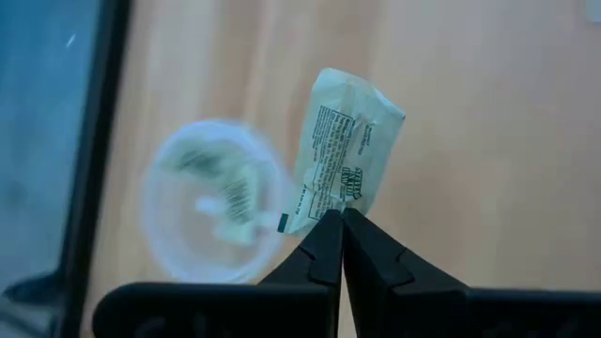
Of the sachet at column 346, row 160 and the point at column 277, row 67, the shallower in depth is the sachet at column 346, row 160.
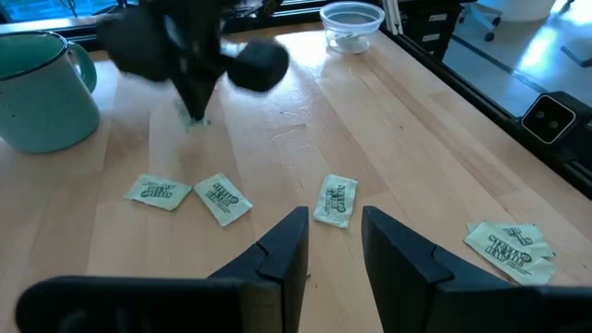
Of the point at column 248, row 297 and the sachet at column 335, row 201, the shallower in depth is the point at column 248, row 297.
